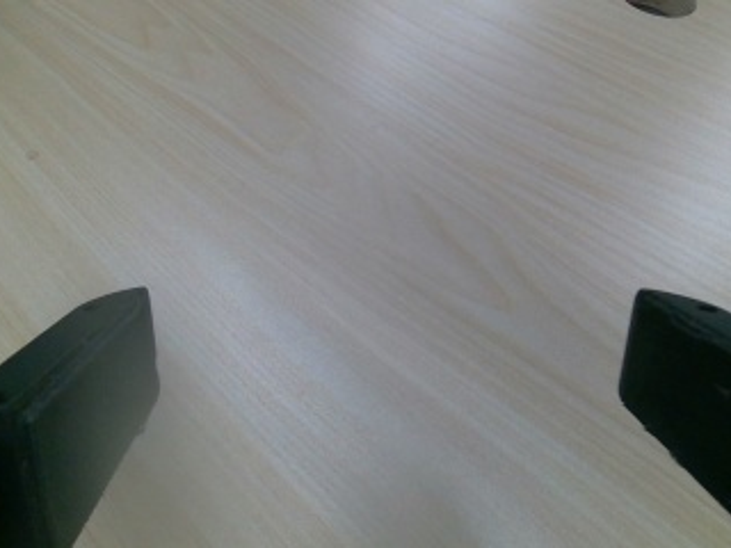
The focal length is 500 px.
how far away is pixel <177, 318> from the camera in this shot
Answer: 18.3 centimeters.
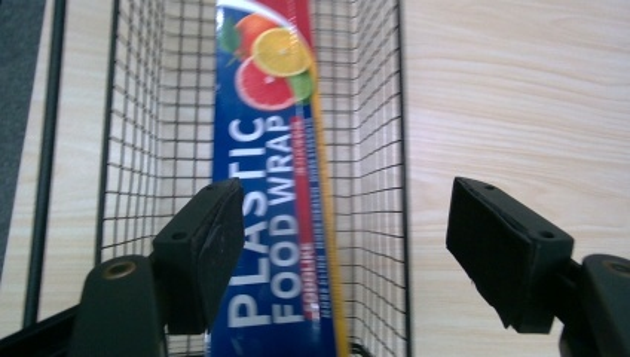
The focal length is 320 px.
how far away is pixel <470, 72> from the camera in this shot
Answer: 27.8 centimeters.
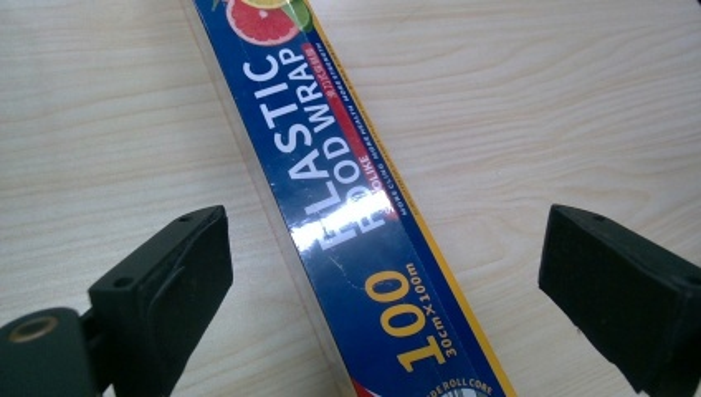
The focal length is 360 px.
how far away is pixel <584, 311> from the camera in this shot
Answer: 8.2 centimeters.
